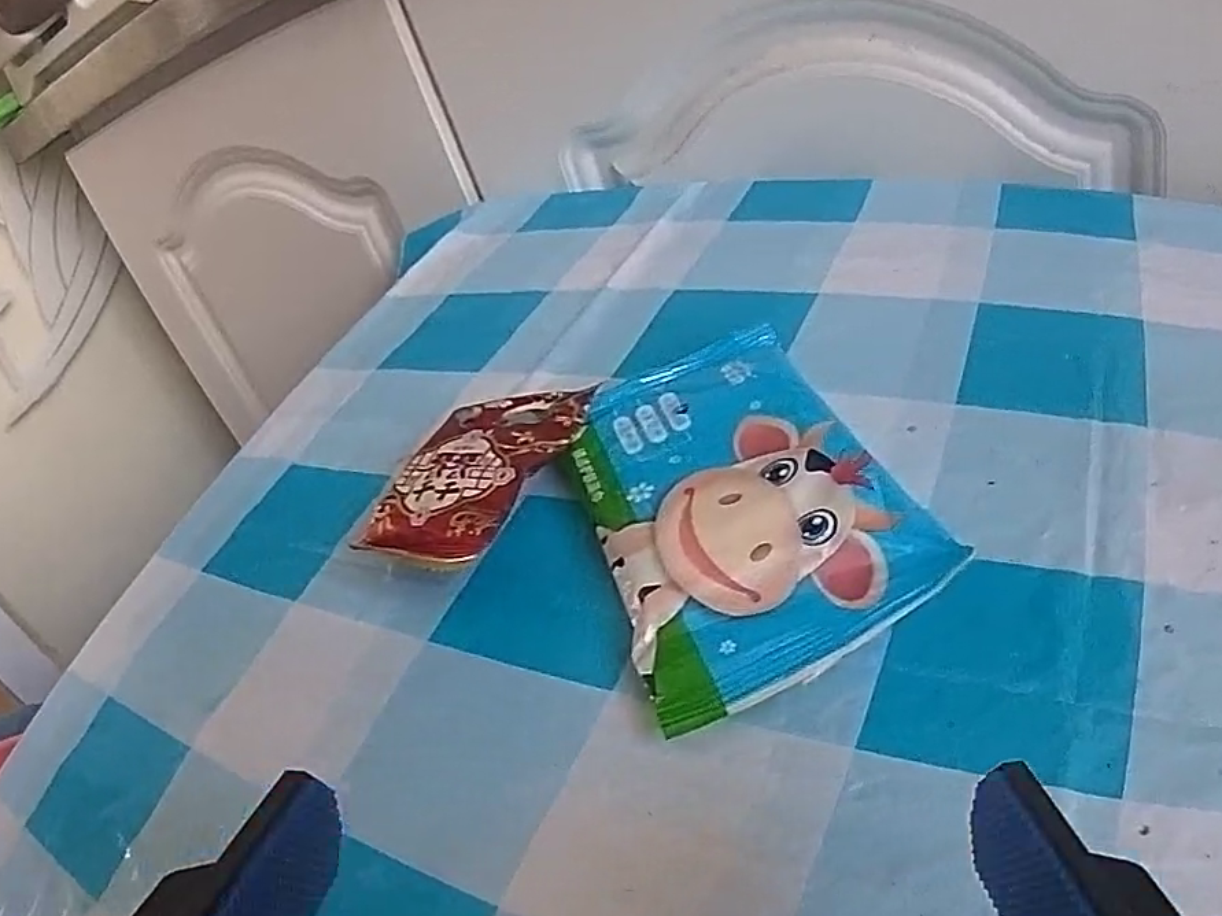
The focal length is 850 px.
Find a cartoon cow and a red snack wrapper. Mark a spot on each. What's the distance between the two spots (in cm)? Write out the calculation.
Cartoon cow: at (737, 535), depth ≈ 19.5 cm
Red snack wrapper: at (447, 503), depth ≈ 21.9 cm
Offset in the image plane ≈ 7.5 cm
Depth offset = 21.9 - 19.5 = 2.4 cm
Total distance = √(offset in the image plane² + depth offset²) = √(7.5² + 2.4²) = 7.9 cm
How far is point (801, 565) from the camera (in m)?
0.186
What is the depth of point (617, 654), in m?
0.199
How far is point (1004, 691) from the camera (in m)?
0.166
